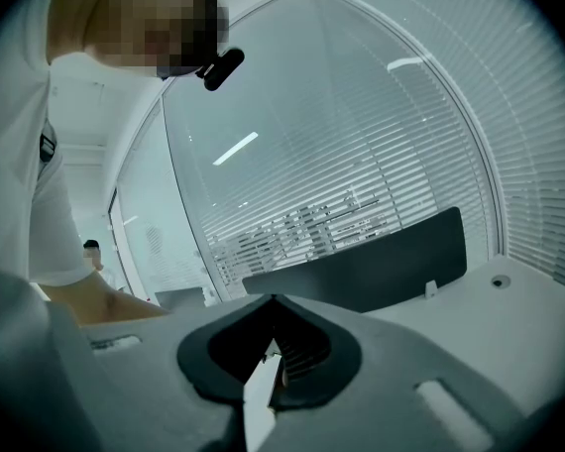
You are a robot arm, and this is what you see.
How far does pixel (293, 287) lie from the point of view of this shot?
about 51.2 centimeters
Pixel (238, 103) and pixel (400, 240): which one is nearer to the camera?
pixel (400, 240)
What's the additional depth of pixel (257, 206) compared with pixel (408, 175)?
about 17.9 centimeters
the depth at pixel (377, 205)?
about 41.7 centimeters
